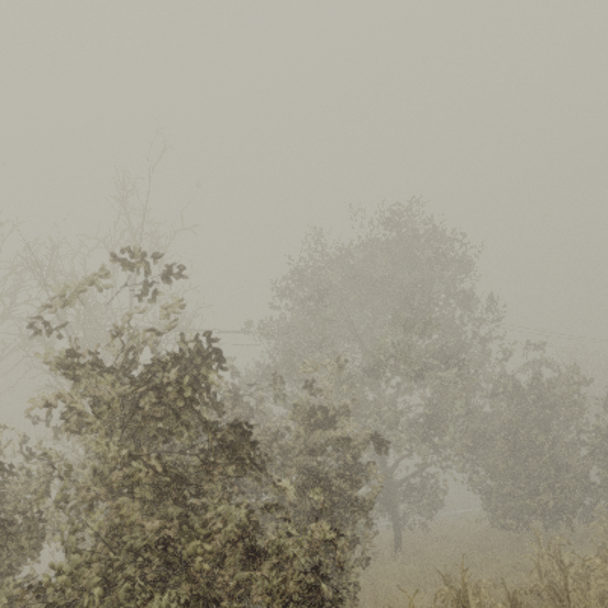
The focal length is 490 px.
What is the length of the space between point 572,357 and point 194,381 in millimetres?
26588

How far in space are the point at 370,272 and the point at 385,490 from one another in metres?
8.79

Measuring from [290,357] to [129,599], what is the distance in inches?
522

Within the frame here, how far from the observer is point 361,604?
13.3 metres

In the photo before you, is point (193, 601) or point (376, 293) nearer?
point (193, 601)

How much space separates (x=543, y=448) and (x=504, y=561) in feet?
15.8

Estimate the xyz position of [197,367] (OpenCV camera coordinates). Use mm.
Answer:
(-1573, 948, 7420)

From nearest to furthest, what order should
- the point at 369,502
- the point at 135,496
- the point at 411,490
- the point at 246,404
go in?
the point at 135,496 → the point at 369,502 → the point at 246,404 → the point at 411,490

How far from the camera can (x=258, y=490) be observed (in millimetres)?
11279

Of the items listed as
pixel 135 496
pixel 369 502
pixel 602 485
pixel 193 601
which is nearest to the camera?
pixel 193 601

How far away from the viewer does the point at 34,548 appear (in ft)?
24.5

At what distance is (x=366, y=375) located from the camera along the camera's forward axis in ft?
58.0

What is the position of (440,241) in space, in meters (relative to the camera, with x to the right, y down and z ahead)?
(6.08, -2.74, 21.13)

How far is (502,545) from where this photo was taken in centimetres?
1847

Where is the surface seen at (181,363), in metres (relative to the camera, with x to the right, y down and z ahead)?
(-1.68, 0.81, 6.83)

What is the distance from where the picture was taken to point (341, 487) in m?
10.4

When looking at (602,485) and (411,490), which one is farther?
(411,490)

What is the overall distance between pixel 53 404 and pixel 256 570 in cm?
337

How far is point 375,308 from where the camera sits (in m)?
21.5

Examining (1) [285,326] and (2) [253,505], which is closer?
(2) [253,505]

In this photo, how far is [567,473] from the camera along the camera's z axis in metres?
18.1

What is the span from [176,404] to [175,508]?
170 cm
